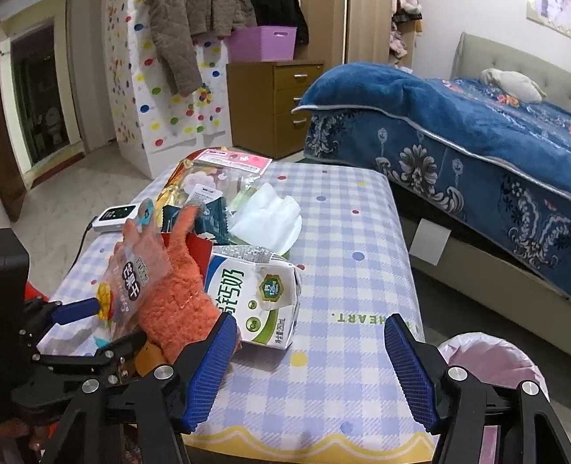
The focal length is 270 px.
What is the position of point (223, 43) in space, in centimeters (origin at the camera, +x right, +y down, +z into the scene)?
(-41.6, -118.7, 139.0)

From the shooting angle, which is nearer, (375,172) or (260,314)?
(260,314)

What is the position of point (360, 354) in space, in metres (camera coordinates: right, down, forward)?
(0.064, 0.106, 0.213)

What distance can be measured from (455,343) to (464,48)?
2.456 metres

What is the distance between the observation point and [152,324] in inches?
7.66

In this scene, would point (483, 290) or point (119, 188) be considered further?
point (119, 188)

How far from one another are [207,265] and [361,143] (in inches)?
20.40

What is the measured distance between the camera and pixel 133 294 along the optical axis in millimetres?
199

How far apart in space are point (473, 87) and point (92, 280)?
7.247 ft

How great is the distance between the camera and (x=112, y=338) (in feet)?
0.684

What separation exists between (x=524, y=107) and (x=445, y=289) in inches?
59.90

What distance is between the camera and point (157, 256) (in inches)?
8.20

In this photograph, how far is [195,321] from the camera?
18.4 centimetres

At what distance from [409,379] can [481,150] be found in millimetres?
501

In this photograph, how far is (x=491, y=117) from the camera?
426 millimetres

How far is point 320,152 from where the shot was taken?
69.4cm

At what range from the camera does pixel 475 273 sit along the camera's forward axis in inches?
21.42

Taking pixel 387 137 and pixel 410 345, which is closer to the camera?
pixel 410 345

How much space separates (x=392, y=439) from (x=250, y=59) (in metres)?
1.709

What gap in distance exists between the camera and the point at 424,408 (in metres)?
0.056

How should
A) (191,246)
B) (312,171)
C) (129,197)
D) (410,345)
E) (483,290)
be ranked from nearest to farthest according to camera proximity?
1. (410,345)
2. (191,246)
3. (312,171)
4. (483,290)
5. (129,197)

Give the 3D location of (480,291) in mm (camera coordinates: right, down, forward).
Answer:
(496, 147, 553)

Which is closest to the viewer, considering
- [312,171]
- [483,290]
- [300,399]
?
[300,399]
